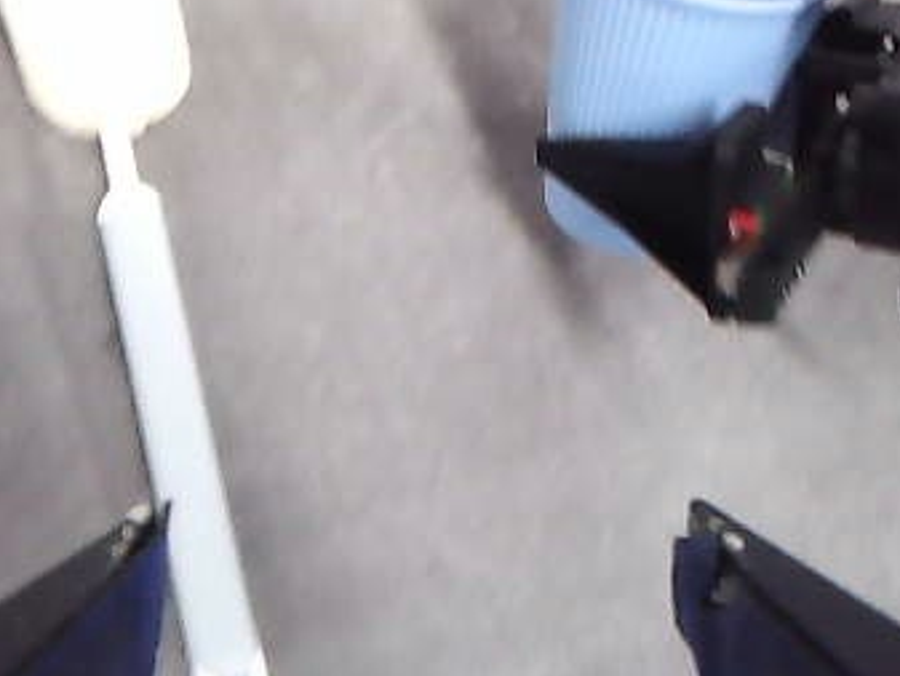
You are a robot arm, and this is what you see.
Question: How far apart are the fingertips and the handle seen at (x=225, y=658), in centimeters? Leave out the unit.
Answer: 22.1

